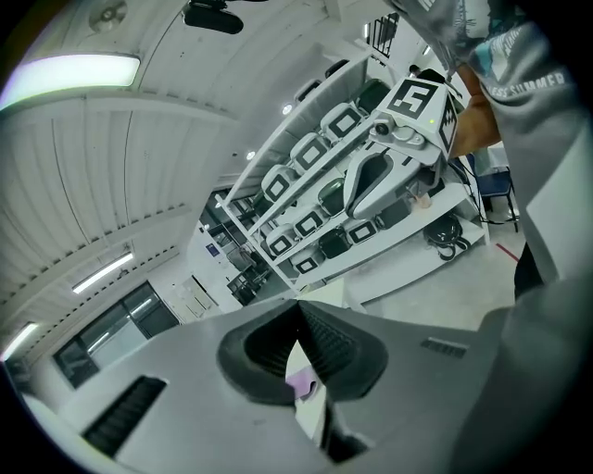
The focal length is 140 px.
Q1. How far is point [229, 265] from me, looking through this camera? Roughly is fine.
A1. 439 cm

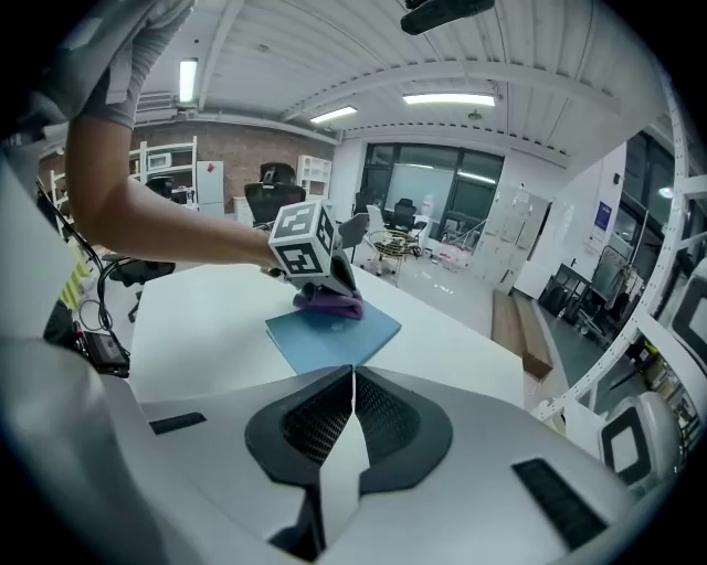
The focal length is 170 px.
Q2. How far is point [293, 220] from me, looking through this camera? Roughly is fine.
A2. 20 cm

